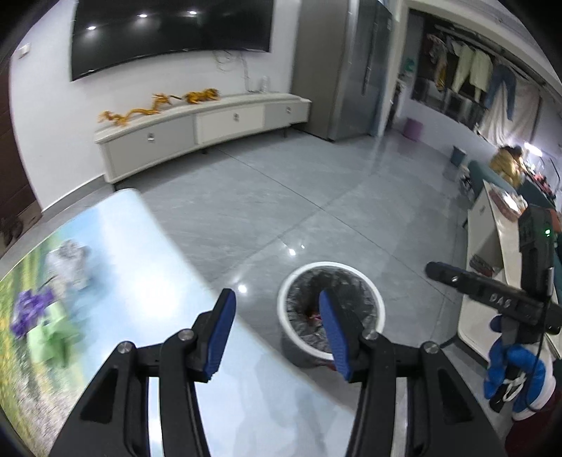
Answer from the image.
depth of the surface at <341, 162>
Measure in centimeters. 163.5
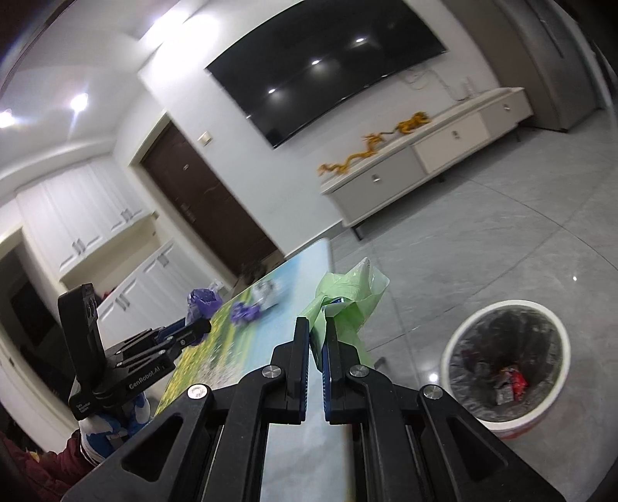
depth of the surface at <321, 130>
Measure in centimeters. 149.1
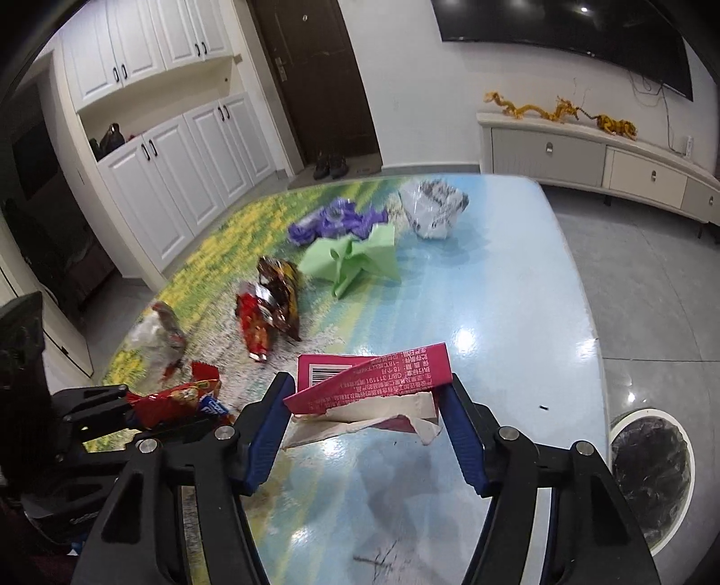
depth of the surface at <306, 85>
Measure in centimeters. 176.4
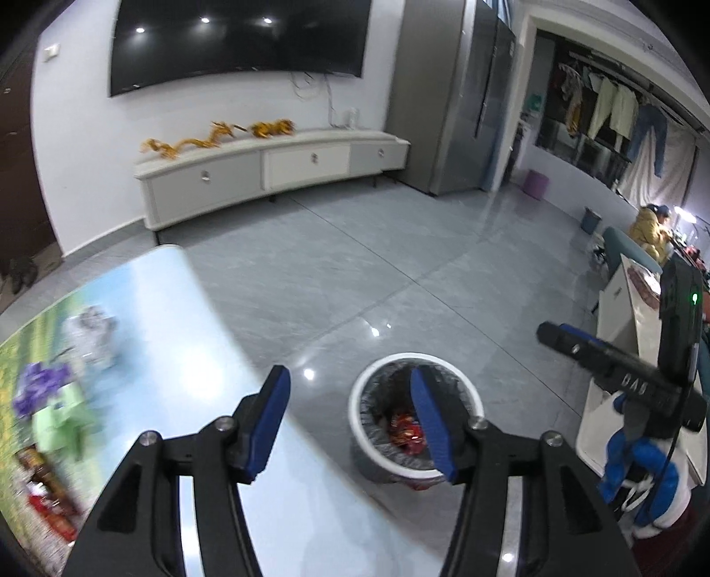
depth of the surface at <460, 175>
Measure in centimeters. 201.4
